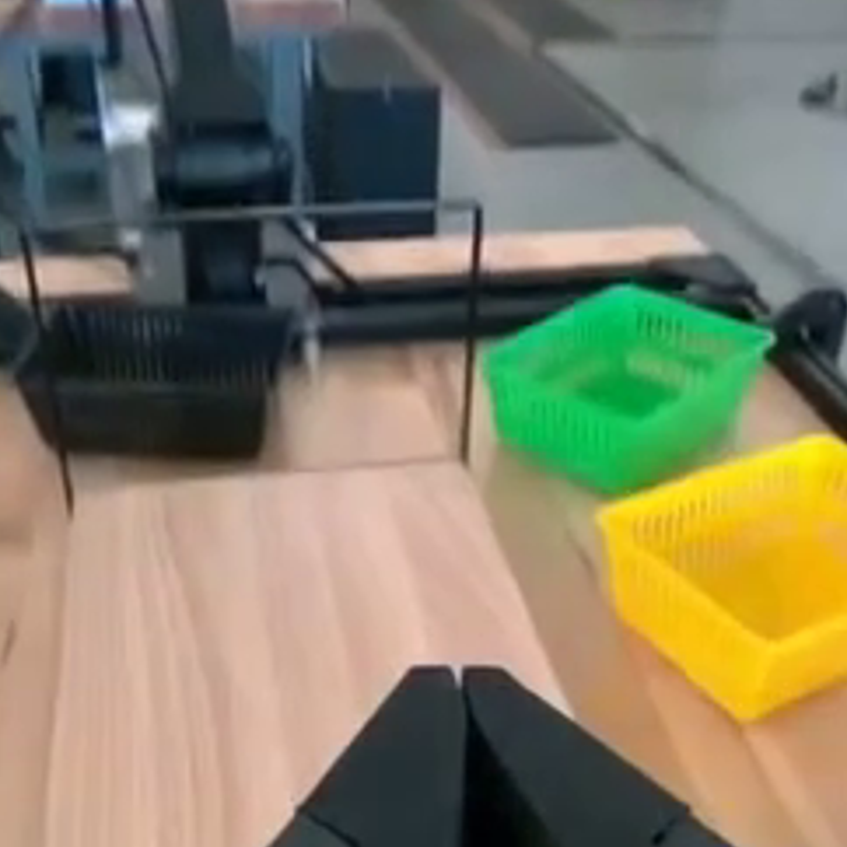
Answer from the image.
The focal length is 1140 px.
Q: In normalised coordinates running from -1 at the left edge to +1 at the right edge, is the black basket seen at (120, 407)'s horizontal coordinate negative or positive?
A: negative
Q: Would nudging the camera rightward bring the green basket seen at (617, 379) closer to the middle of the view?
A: yes
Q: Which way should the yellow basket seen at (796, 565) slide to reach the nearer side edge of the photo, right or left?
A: right
